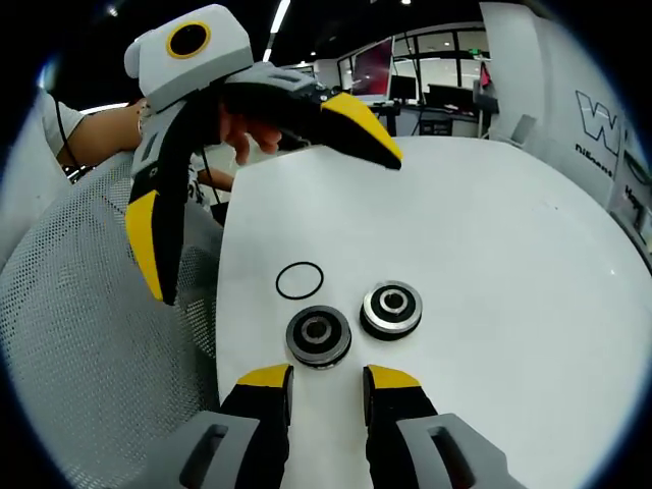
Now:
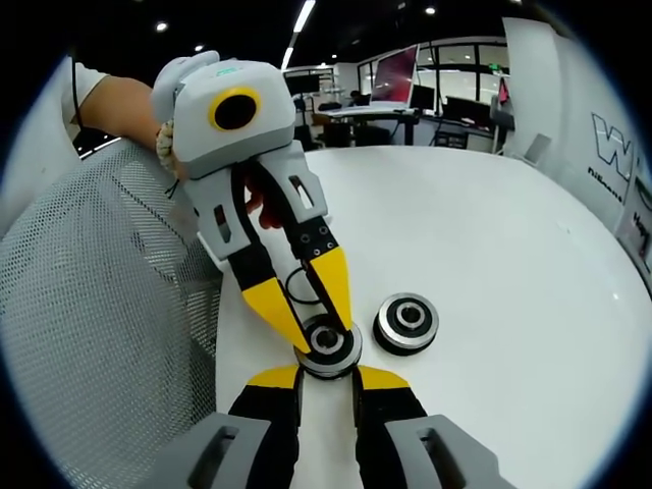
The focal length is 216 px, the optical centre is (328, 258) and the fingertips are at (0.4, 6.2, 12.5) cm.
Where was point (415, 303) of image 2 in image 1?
[397, 289]
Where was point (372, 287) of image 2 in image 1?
[354, 278]
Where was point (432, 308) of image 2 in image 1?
[415, 293]
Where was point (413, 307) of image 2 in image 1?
[395, 293]
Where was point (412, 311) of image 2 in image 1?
[395, 297]
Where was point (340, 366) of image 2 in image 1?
[330, 354]
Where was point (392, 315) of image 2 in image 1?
[376, 302]
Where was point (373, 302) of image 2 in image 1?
[357, 291]
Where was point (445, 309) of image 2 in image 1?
[430, 293]
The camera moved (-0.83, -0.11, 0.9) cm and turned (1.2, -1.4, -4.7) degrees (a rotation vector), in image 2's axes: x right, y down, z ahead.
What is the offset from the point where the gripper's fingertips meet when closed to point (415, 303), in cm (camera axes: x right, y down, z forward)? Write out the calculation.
In image 1: (397, 289)
Lens distortion: too large to triangulate
Estimated depth ≈ 13.6 cm
Right of the camera ≈ 5.9 cm
Down from the camera ≈ 3.0 cm
From the fingertips = (right, down, depth) - fingertips = (5.9, 3.0, 13.6) - (0.4, 6.2, 12.5) = (5.5, -3.2, 1.1) cm
Between the fingers? no
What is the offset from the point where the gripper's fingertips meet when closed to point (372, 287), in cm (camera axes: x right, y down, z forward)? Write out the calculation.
In image 1: (354, 278)
Lens distortion: too large to triangulate
Estimated depth ≈ 17.4 cm
Right of the camera = (x - centre x) × depth / focal length = (372 - 328) × 17.4 / 216 = 3.5 cm
Down from the camera = (y - centre y) × depth / focal length = (287 - 258) × 17.4 / 216 = 2.3 cm
From the fingertips = (right, down, depth) - fingertips = (3.5, 2.3, 17.4) - (0.4, 6.2, 12.5) = (3.1, -3.9, 4.9) cm
Between the fingers? no
